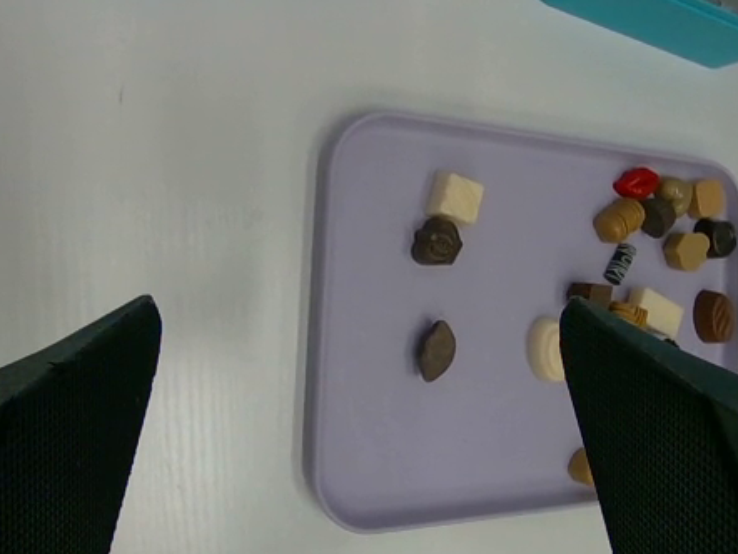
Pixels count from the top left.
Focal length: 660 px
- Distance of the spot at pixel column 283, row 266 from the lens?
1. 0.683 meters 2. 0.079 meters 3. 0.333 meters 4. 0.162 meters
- 3
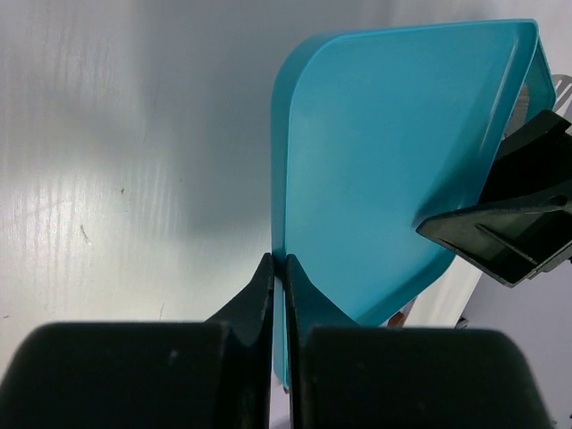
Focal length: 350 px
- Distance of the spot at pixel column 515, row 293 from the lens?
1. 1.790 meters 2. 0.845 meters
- 2
